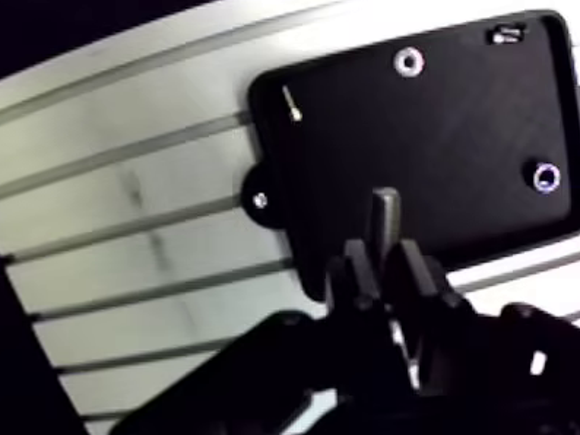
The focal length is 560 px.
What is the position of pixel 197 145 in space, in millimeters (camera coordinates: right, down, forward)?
(-57, -45, 344)

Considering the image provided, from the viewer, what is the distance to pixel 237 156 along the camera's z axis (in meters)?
0.35

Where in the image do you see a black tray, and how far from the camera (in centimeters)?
(440,148), 33.6 centimeters

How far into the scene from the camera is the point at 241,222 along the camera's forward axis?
0.36m

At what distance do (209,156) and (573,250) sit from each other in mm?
259

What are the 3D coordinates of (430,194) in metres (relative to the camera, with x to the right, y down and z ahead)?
(0.088, -0.014, 0.346)

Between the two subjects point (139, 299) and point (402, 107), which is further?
point (139, 299)

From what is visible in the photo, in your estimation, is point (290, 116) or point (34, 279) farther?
point (34, 279)

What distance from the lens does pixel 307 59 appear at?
0.32 metres

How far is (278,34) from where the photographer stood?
32.0cm

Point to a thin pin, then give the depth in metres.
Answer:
(291, 101), 0.324 metres

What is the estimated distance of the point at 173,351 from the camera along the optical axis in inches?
15.76

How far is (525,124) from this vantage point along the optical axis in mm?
329

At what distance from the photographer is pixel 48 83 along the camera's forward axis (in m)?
0.33

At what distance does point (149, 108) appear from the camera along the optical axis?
0.34 metres

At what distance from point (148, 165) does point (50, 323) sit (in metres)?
0.15

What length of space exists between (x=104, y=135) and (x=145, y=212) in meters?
0.06

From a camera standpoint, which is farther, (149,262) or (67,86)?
(149,262)

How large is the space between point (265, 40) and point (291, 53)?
0.02m
